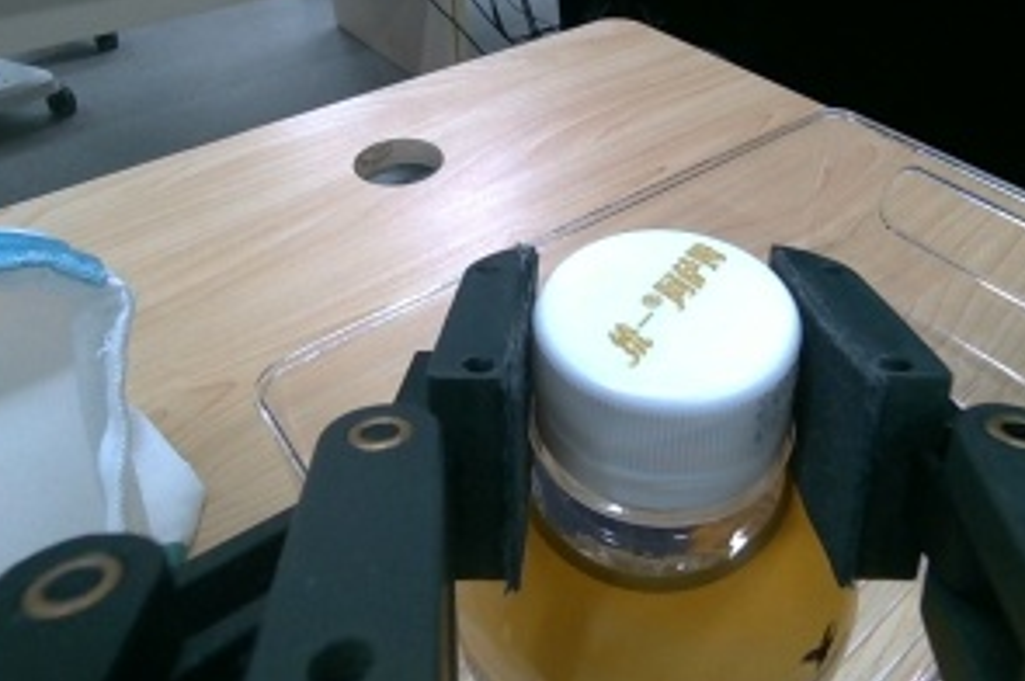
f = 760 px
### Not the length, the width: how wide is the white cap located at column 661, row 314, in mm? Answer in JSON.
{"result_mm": 29}

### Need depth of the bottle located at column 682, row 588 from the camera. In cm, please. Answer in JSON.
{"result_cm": 8.5}

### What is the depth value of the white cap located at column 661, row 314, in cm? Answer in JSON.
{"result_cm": 8.8}

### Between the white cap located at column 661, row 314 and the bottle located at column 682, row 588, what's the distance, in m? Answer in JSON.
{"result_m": 0.031}

